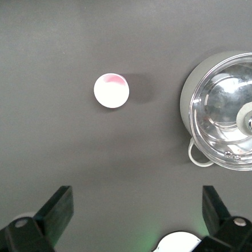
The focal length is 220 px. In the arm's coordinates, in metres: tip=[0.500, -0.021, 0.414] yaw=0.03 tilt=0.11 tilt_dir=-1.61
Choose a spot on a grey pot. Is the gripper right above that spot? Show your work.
Grey pot: pixel (187, 98)
Spot straight below the gripper: (143, 102)
Gap right in the picture ≈ 0.099 m
Gap up in the picture ≈ 0.025 m
Picture right, in the arm's axes = (cos(yaw), sin(yaw)) = (cos(0.03), sin(0.03)) = (1.000, 0.030)
Picture up, in the arm's axes = (-sin(yaw), cos(yaw)) = (-0.030, 1.000)
Move = gap right * picture right + gap up * picture up = 0.099 * (1.000, 0.030) + 0.025 * (-0.030, 1.000) = (0.098, 0.028) m
New position = tip + move = (0.500, -0.021) + (0.098, 0.028) = (0.598, 0.007) m
Distance to move = sqrt(0.098^2 + 0.028^2) = 0.102 m
Lined up (within 0.02 m)? 0.102 >= 0.02, so no
